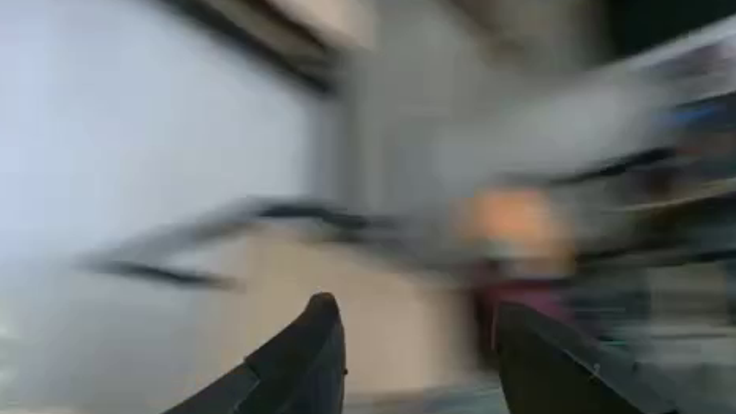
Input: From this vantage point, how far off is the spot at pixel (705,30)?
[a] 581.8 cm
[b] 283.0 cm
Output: b
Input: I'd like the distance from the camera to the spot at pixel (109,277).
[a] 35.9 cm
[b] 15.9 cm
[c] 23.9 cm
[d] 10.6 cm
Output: a
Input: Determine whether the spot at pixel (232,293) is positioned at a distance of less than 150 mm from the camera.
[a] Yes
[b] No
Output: b
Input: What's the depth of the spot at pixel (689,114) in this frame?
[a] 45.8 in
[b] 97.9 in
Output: b
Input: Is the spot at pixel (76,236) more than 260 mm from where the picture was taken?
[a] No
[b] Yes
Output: b
